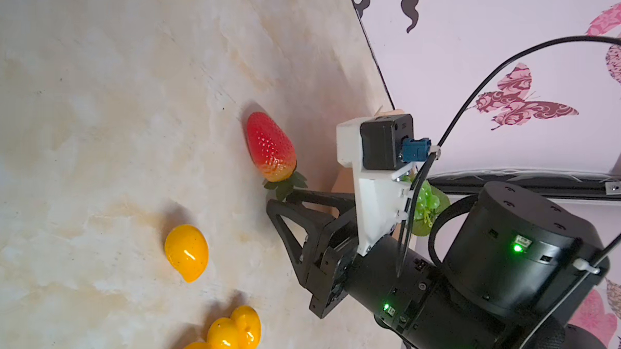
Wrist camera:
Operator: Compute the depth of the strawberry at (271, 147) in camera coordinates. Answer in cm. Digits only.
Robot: 29.5
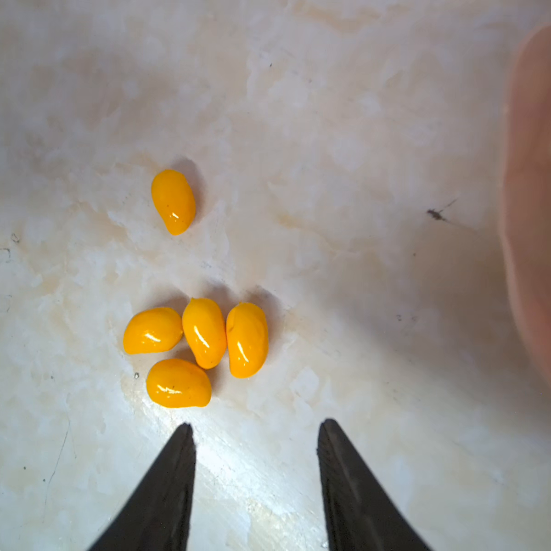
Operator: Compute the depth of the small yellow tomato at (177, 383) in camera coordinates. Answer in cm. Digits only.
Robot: 17.8
